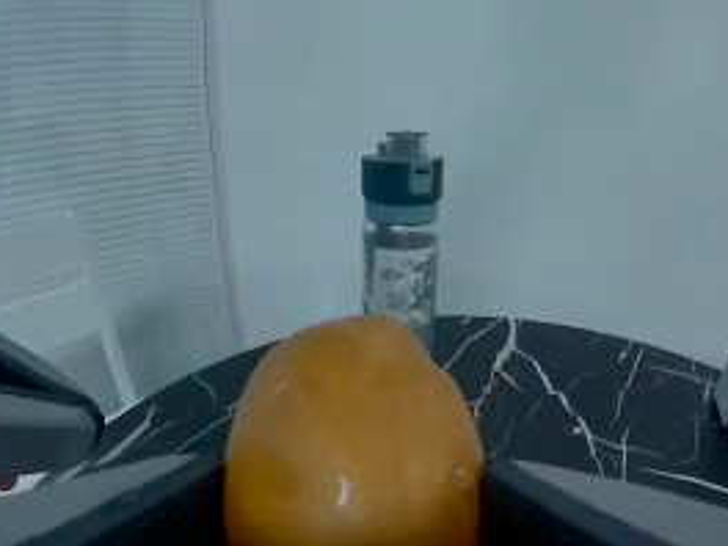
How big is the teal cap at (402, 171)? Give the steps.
Actual size ≈ 7.3 cm
Edges: (402, 130), (402, 221)
Size in pixels = 221 − 130 = 91 px
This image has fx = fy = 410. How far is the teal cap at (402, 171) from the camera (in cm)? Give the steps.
Distance from the camera = focal length × actual size ÷ size in pixels = 410 × 7.3 ÷ 91 = 32.9 cm
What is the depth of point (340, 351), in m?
0.10
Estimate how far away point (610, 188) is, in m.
0.54
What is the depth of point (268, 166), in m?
0.99
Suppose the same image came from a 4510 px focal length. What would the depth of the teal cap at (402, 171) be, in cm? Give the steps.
Distance from the camera = focal length × actual size ÷ size in pixels = 4510 × 7.3 ÷ 91 = 361.8 cm
